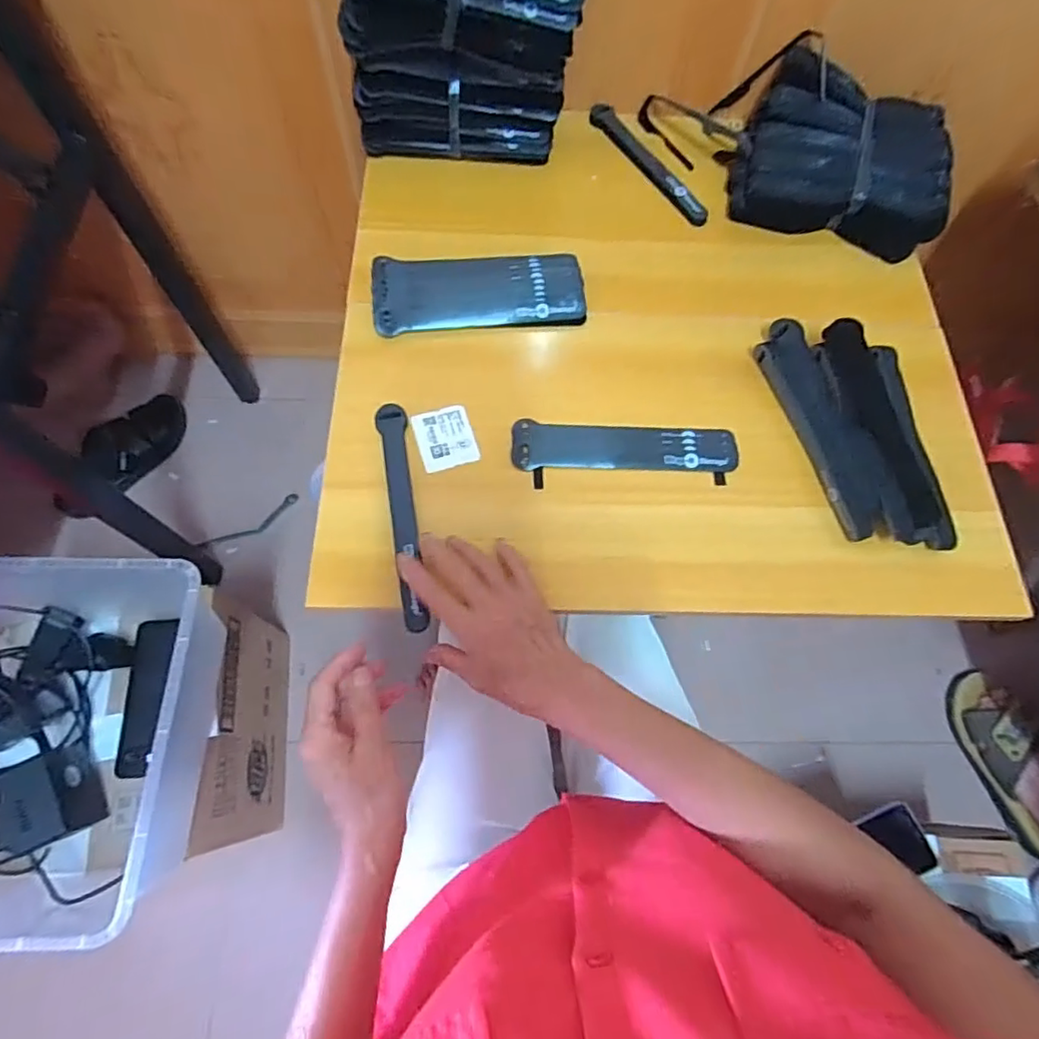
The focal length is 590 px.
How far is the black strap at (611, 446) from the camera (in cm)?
52.8
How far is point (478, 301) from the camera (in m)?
0.565
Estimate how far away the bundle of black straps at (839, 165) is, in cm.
63.3
